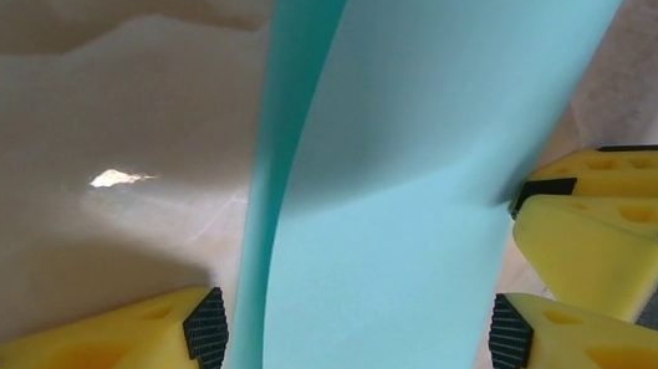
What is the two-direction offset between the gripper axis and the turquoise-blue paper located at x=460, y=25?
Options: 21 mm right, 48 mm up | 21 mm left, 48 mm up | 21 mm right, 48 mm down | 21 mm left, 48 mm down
21 mm right, 48 mm up
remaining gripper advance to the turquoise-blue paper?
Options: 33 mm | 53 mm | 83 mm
33 mm
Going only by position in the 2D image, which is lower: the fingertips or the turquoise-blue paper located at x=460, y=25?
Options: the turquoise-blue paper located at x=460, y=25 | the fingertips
the fingertips
